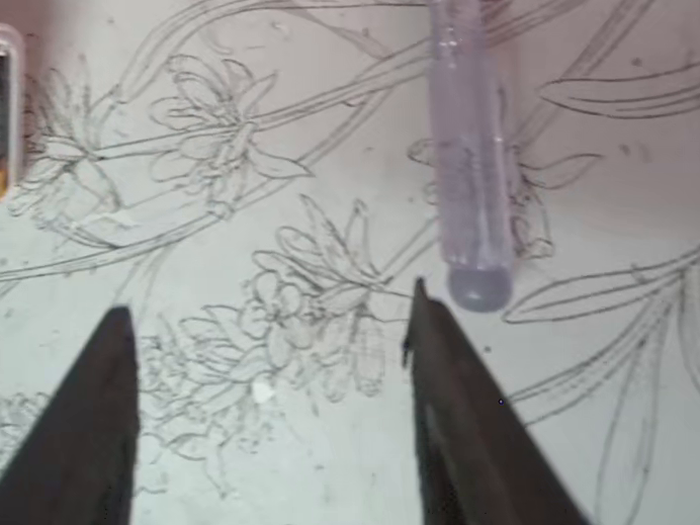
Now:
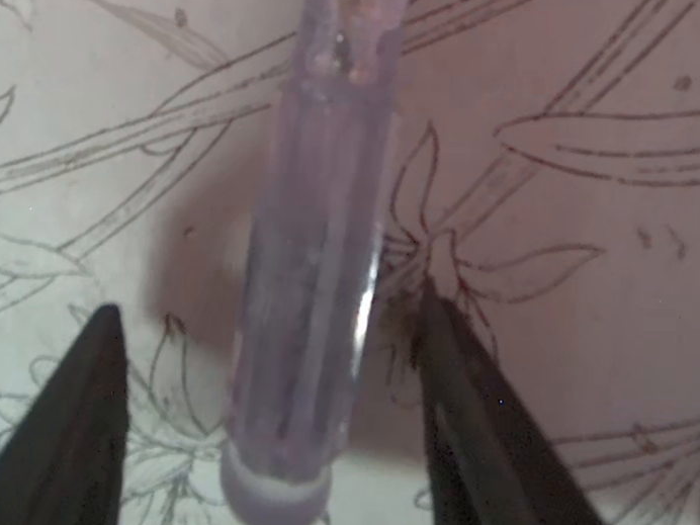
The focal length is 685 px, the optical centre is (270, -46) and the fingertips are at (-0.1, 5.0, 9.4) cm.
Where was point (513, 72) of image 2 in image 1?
[543, 57]
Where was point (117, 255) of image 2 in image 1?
[329, 164]
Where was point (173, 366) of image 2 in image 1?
[359, 231]
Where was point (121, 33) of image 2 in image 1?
[335, 41]
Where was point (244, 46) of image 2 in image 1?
[399, 46]
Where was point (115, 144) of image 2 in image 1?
[330, 100]
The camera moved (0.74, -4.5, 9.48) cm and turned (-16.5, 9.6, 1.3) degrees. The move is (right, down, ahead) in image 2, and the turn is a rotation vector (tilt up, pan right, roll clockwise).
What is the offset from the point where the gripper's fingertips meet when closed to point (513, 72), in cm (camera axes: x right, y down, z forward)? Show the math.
Same point in image 1: (543, 57)
Lens distortion: small
Without the rotation = (543, 57) rotated by (16.5, -9.6, -1.3) degrees = (416, -147)
Disparity in y = -147 - 72 = -219 px
Pixels from centre = -147 - (-46) = -101 px
Depth = (focal length * move down - pixels from centre * move ahead) / disparity = (685 * (-4.5) - (-101) * 9.48) / (-219) = (-3082.5 - (-957.48)) / (-219) = -2125.02 / (-219) = 9.7 cm
Right of the camera = (x - centre x) * depth / focal length = (513 - 270) * 9.7 / 685 = 3.4 cm
Down from the camera = (y - centre y) * depth / focal length = (72 - (-46)) * 9.7 / 685 = 1.7 cm
From the fingertips = (right, down, depth) - fingertips = (3.4, 1.7, 9.7) - (-0.1, 5.0, 9.4) = (3.5, -3.3, 0.3) cm
If I closed now, would that point be between the fingertips? no
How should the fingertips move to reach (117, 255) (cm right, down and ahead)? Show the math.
Same point in image 1: (329, 164)
Lens distortion: small
Without the rotation = (329, 164) rotated by (16.5, -9.6, -1.3) degrees = (215, -40)
Disparity in y = -40 - 255 = -295 px
Pixels from centre = -40 - (-46) = 6 px
Depth = (focal length * move down - pixels from centre * move ahead) / disparity = (685 * (-4.5) - 6 * 9.48) / (-295) = (-3082.5 - 56.88) / (-295) = -3139.38 / (-295) = 10.6 cm
Right of the camera ~ -2.4 cm
Down from the camera ~ 4.4 cm
From the fingertips = (right, down, depth) - fingertips = (-2.4, 4.4, 10.6) - (-0.1, 5.0, 9.4) = (-2.3, -0.6, 1.2) cm
If I closed now, would that point be between the fingertips? maybe
